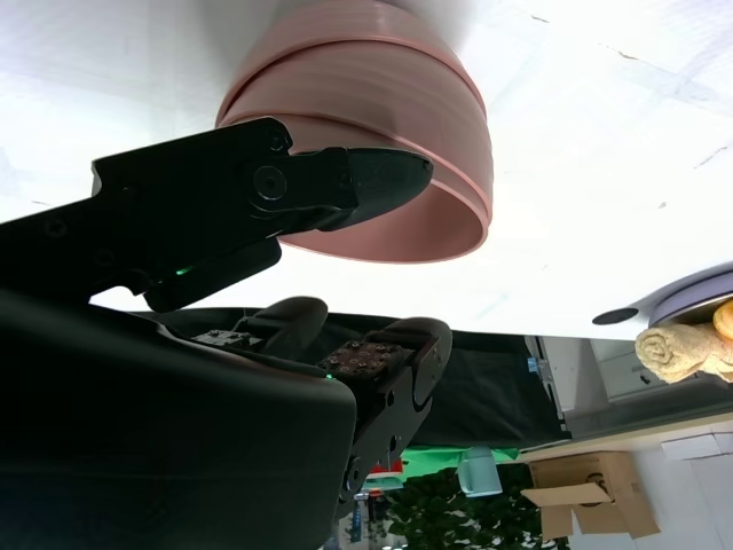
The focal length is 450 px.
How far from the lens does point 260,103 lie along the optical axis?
0.484 ft

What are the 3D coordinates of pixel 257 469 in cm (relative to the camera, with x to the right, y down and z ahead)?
(-1.8, 3.0, 7.0)

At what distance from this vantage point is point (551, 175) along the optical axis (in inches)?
13.20

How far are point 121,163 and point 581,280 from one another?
49.8 centimetres

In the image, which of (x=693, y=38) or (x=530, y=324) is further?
(x=530, y=324)

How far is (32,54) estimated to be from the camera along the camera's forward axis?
0.727 feet

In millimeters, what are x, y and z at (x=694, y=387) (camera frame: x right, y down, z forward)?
(1055, 357, 1449)

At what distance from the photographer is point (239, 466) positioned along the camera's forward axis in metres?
0.068

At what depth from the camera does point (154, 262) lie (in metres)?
0.078

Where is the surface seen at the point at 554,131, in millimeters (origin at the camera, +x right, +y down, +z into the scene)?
(122, -97, 295)

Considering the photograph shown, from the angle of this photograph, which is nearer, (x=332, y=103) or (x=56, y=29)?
(x=332, y=103)

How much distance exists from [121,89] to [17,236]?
22.2 centimetres

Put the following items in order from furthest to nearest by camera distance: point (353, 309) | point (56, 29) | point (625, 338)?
1. point (625, 338)
2. point (353, 309)
3. point (56, 29)

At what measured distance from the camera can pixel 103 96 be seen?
0.814ft

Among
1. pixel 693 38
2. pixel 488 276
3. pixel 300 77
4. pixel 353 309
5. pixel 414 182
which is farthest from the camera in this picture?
pixel 353 309

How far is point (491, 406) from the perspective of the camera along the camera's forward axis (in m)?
0.969

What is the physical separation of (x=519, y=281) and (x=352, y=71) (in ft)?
1.254

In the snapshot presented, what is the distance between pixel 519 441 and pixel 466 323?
50.2cm

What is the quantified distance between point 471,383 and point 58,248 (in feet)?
3.173

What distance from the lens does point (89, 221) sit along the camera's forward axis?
0.071 metres

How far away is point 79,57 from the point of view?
0.225 meters

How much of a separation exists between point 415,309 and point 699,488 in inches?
66.62
